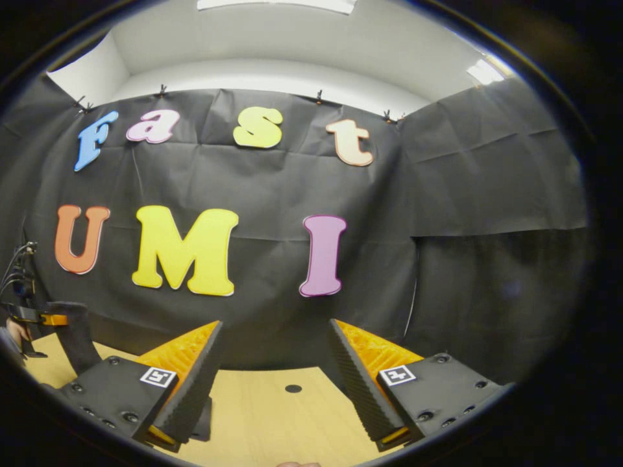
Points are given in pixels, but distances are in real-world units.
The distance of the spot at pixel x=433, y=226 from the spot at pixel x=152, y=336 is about 48.7 inches.
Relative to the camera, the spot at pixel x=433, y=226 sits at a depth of 32.0 inches.
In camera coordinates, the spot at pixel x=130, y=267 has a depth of 21.1 inches.
